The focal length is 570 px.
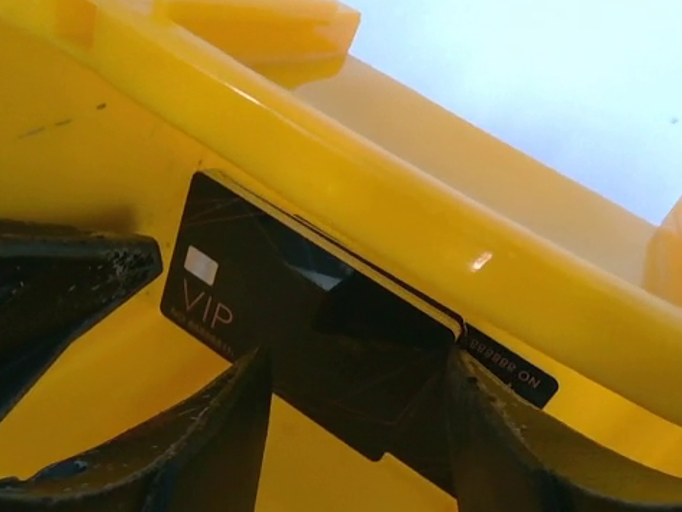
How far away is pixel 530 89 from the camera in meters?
0.208

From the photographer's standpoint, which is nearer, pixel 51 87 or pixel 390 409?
pixel 51 87

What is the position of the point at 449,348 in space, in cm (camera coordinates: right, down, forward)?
(2.8, 2.4, 14.2)

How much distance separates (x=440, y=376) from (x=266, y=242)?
0.059 metres

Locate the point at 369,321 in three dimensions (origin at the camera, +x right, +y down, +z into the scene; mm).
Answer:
(8, 18, 149)

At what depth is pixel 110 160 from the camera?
12.5 cm

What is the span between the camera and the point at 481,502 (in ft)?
0.302

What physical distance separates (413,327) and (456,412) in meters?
0.033

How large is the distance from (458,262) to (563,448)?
0.108ft

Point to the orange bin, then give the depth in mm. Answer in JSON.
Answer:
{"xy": [386, 212], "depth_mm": 83}

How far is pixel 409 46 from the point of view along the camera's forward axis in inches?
8.54

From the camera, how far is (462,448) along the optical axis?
110mm

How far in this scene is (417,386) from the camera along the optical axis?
0.150 meters

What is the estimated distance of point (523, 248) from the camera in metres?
0.079

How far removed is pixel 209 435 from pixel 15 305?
0.166 feet

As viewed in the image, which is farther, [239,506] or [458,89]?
[458,89]

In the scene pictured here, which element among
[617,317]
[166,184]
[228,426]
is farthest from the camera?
[166,184]

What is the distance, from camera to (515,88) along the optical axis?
0.209 meters

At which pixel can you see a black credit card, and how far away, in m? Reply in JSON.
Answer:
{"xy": [271, 298], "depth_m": 0.158}
